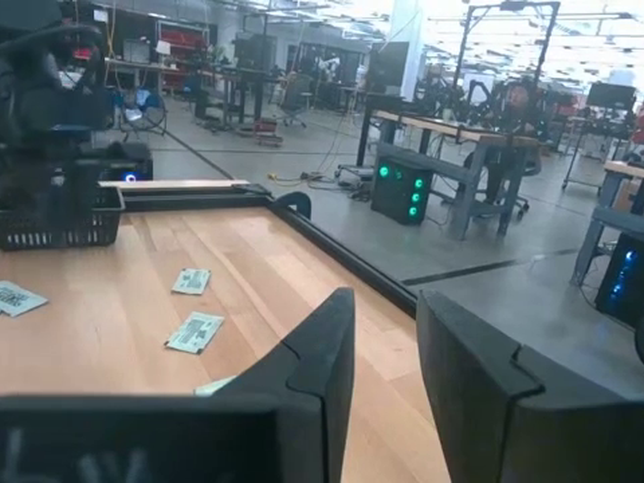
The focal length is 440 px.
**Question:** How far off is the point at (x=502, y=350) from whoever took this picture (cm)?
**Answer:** Looks like 7.0 cm.

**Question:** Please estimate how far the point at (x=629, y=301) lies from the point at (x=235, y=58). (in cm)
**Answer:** Around 405.3 cm.

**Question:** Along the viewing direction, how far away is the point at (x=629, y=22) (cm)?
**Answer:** Roughly 363.7 cm from the viewpoint.

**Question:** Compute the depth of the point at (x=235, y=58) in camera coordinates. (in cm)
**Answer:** Looks like 448.7 cm.

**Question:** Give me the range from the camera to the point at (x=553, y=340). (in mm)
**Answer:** 2122 mm or so.

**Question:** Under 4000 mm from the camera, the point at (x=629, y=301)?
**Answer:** Yes.

